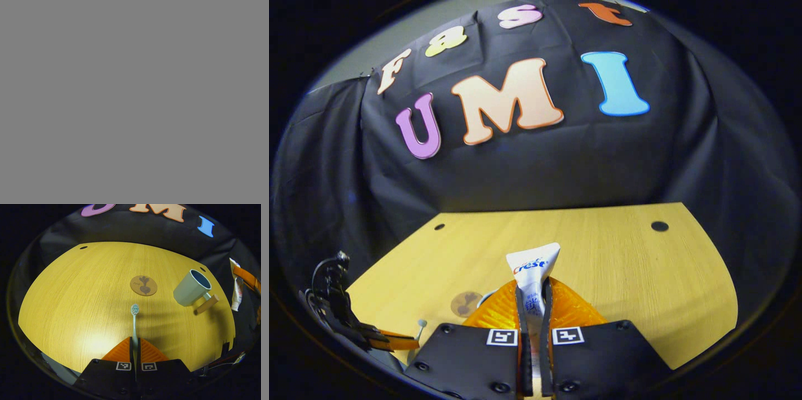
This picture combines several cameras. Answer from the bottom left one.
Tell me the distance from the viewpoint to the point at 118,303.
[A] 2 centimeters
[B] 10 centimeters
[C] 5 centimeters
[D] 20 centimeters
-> [D]
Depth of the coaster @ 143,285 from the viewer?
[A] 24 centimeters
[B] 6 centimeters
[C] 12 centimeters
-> [A]
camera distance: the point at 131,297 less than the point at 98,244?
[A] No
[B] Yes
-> [B]
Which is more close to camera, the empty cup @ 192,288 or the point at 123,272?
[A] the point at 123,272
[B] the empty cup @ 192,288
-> [B]
